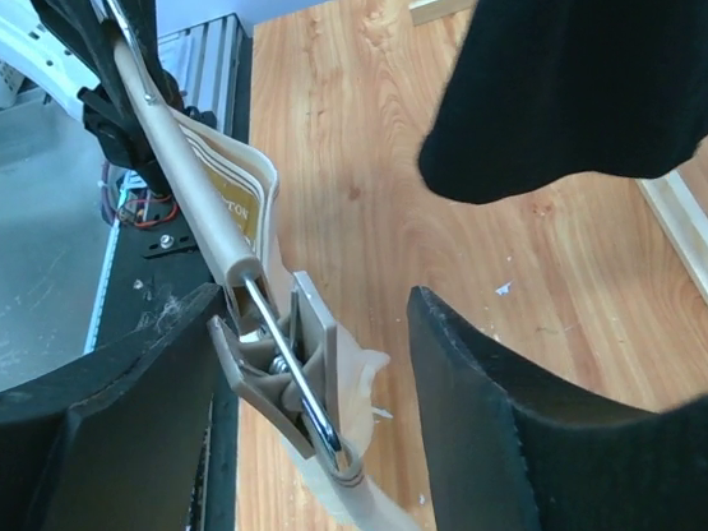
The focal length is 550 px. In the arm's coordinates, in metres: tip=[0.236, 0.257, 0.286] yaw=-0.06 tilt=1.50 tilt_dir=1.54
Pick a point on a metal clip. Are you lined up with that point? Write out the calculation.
Metal clip: at (294, 370)
Where the gripper would land if it went straight down: (316, 299)
Gap right in the picture ≈ -0.003 m
Gap up in the picture ≈ -0.022 m
Picture right, in the arm's axes = (cos(yaw), sin(yaw)) = (cos(-0.06), sin(-0.06)) = (0.998, -0.060)
Picture up, in the arm's axes = (-sin(yaw), cos(yaw)) = (0.060, 0.998)
Move = gap right · picture right + gap up · picture up = -0.003 · (0.998, -0.060) + (-0.022) · (0.060, 0.998) = (-0.004, -0.022) m
Target = tip + move = (0.236, 0.257) + (-0.004, -0.022) = (0.232, 0.235) m
Distance to move = √((-0.004)² + (-0.022)²) = 0.022 m
Lined up (within 0.02 m)? 0.022 ≥ 0.02, so no
